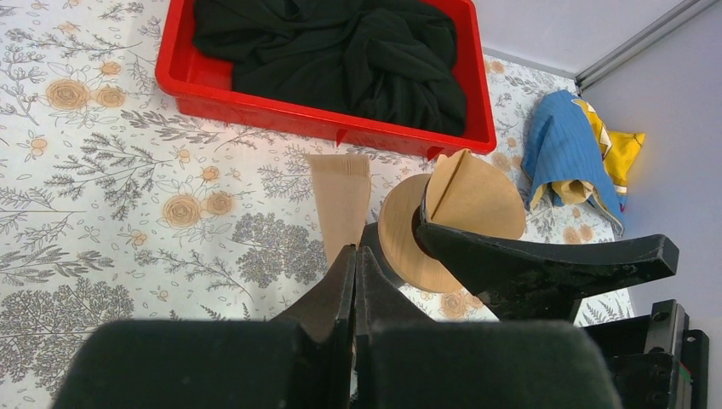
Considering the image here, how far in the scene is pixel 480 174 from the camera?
1.048ft

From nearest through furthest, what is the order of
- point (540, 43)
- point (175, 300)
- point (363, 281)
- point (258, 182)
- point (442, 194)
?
point (363, 281) < point (442, 194) < point (175, 300) < point (258, 182) < point (540, 43)

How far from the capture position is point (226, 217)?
42.9 cm

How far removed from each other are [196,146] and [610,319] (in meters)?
0.688

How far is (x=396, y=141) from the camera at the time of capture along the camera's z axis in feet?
1.660

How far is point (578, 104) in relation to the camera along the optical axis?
68.7 cm

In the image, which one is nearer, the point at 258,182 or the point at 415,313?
the point at 415,313

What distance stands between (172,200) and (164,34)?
179mm

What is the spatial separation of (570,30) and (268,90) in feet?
1.967

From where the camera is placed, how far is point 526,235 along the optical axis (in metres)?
0.593

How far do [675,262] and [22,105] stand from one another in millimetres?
566

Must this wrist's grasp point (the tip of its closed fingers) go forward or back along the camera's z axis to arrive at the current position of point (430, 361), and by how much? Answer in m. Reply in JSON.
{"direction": "back", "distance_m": 0.118}

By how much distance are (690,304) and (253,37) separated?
2.679 feet

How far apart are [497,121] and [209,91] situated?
0.486m

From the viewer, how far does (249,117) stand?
452 mm

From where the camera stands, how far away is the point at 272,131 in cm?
48.5

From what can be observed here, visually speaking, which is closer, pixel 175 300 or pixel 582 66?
pixel 175 300

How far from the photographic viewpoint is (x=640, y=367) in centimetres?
13.0

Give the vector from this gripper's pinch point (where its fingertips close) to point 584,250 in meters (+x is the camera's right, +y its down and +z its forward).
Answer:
(0.112, 0.002, 0.031)

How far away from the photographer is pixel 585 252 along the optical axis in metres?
0.178

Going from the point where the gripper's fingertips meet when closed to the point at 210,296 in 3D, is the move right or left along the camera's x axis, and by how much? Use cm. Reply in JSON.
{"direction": "left", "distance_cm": 16.4}

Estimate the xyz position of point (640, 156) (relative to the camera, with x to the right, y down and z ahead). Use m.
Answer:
(0.548, -0.103, 0.714)

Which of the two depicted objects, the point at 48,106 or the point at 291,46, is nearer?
the point at 48,106

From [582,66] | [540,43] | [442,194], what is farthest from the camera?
[582,66]

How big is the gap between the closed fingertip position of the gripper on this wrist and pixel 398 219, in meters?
0.200

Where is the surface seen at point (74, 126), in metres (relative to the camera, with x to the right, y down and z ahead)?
(-0.318, -0.090, 0.399)

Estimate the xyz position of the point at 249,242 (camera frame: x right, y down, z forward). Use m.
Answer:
(-0.134, 0.040, 0.430)
